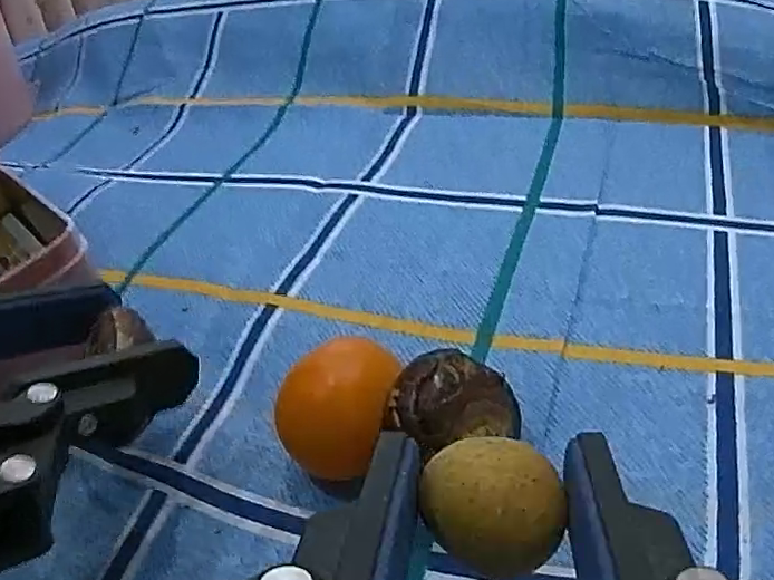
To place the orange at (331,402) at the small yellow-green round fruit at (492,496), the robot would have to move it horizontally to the right in the image.
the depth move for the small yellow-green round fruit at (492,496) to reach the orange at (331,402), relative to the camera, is farther
